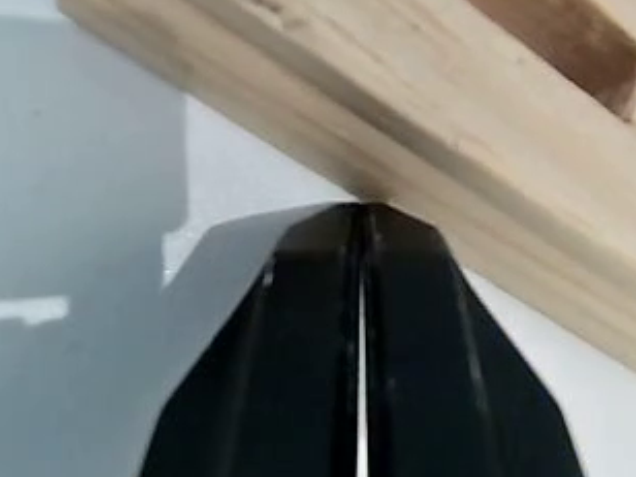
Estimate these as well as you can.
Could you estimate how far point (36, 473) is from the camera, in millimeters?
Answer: 87
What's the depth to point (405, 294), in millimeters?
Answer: 72
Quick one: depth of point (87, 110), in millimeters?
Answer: 91
